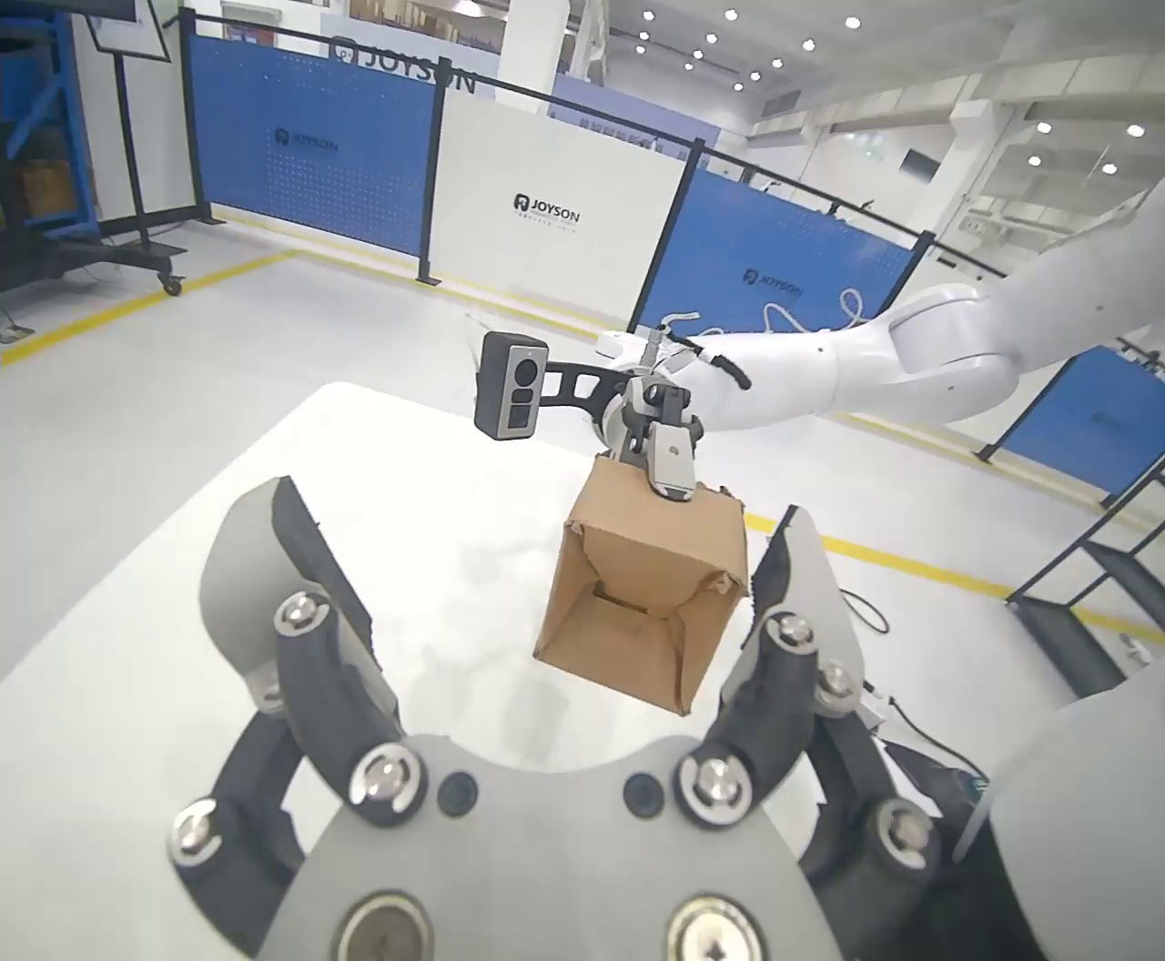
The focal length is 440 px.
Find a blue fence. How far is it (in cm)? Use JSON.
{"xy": [313, 141], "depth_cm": 240.6}
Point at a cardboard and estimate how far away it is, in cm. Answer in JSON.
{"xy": [653, 575], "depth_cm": 19.1}
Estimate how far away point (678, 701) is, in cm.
20.0
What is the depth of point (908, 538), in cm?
195.4
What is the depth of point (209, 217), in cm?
269.4
